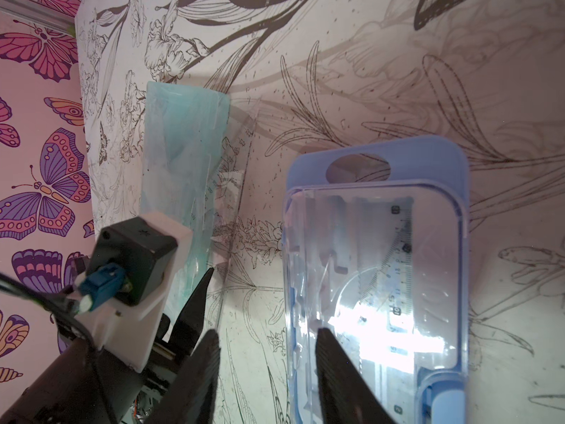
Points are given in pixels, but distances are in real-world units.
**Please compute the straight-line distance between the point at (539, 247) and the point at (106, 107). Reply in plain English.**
Approximately 60.8 cm.

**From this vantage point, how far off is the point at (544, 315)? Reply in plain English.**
Its depth is about 11.4 cm.

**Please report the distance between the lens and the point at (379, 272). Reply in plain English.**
Close to 14.0 cm.

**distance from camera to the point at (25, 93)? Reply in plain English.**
53.3 cm or so.

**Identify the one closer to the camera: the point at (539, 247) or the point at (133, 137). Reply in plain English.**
The point at (539, 247), by the look of it.

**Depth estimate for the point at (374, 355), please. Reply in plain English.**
14.5 cm, roughly.

